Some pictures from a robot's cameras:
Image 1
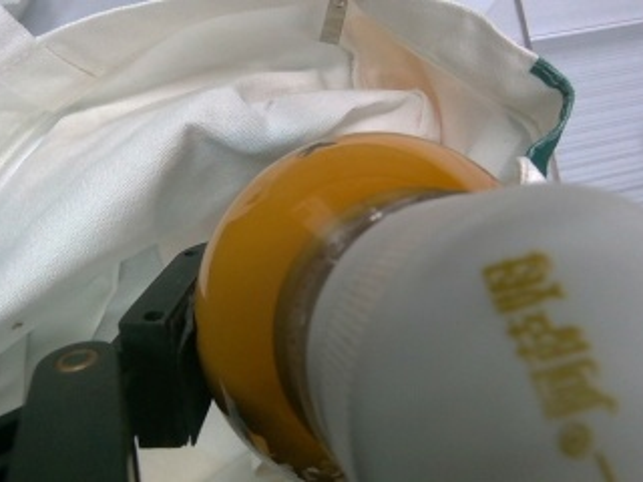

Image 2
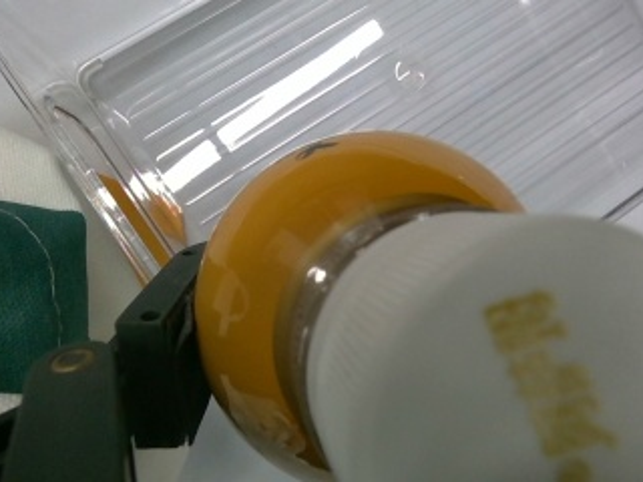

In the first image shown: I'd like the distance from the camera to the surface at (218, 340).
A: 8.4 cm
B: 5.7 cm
A
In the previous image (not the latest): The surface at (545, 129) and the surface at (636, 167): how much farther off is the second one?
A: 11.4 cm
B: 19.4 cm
A
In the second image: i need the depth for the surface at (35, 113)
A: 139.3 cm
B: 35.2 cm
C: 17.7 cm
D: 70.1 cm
C
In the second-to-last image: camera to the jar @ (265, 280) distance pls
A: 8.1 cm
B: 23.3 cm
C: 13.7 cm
A
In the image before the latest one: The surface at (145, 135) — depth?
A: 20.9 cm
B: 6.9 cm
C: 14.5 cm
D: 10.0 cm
C
